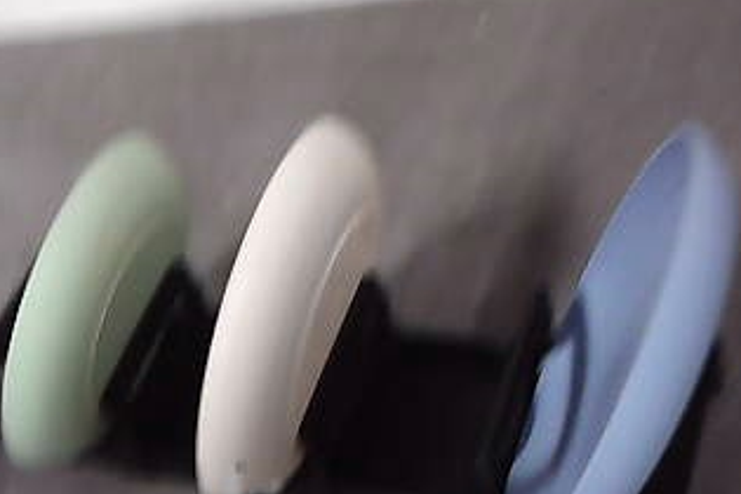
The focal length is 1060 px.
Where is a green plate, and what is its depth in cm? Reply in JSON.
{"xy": [114, 238], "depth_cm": 52.7}
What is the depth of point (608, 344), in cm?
50.7
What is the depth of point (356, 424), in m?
0.58
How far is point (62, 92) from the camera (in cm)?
95.9
